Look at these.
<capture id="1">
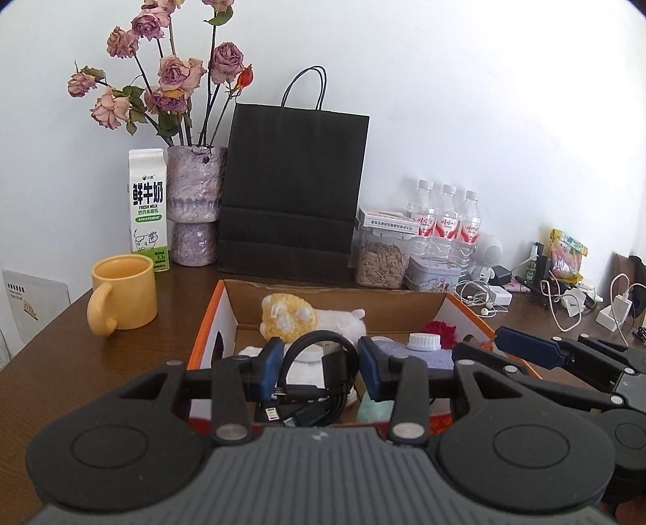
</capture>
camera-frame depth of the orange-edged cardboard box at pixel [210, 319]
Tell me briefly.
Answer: Approximately 27.6 cm.
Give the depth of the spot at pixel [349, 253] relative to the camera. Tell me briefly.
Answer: 57.0 cm.
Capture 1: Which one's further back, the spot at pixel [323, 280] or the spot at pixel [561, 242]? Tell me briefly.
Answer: The farther one is the spot at pixel [561, 242].
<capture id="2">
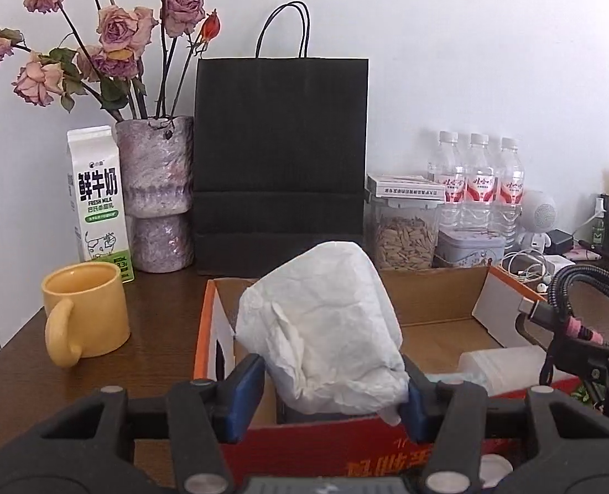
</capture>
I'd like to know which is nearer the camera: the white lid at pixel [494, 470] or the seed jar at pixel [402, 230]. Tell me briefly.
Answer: The white lid is nearer the lens.
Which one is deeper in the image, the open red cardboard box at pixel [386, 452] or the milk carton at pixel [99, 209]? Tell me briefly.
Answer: The milk carton is deeper.
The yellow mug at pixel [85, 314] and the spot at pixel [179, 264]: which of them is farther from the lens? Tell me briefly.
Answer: Looks like the spot at pixel [179, 264].
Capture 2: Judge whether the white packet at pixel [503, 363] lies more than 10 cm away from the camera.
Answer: Yes.
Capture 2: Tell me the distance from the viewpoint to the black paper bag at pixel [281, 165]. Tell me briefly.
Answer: The depth is 58.8 cm.
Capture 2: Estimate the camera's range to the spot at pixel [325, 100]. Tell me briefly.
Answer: 56.3 cm.
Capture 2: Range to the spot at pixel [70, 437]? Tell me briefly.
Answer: I'd estimate 7.7 cm.
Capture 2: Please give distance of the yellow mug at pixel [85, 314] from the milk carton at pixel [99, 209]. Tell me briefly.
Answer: Close to 21.4 cm.
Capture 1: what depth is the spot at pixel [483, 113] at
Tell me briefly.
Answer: It's about 58.5 cm away.
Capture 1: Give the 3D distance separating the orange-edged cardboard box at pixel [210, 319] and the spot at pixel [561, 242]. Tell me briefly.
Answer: Close to 91.7 cm.
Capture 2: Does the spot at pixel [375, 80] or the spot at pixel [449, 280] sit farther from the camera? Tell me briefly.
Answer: The farther one is the spot at pixel [375, 80].
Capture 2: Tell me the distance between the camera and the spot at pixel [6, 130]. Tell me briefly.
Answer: The camera is 63.5 cm from the spot at pixel [6, 130].
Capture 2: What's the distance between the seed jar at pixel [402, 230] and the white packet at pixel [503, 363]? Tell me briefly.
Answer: Just about 33.1 cm.
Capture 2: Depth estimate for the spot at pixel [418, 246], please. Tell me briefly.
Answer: It's about 62.3 cm away.
